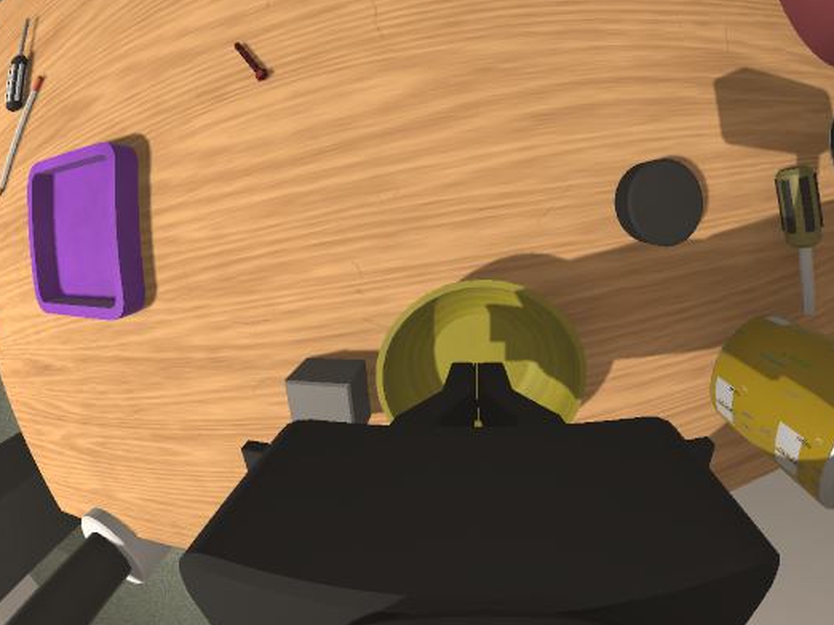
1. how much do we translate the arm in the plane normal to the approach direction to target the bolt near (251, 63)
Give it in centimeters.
Just 12.1 centimetres to the left and 15.4 centimetres up.
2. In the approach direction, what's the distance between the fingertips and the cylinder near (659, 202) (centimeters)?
Around 2.1 centimetres to go.
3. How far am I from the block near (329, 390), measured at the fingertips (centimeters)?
Distance is 6.8 centimetres.
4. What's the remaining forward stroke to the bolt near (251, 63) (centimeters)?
3.2 centimetres or so.
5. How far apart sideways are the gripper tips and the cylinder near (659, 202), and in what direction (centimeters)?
Probably 8.6 centimetres to the right.
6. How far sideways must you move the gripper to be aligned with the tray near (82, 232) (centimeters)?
About 27.3 centimetres to the left.
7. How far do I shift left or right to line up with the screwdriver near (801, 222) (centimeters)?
18.5 centimetres to the right, approximately.
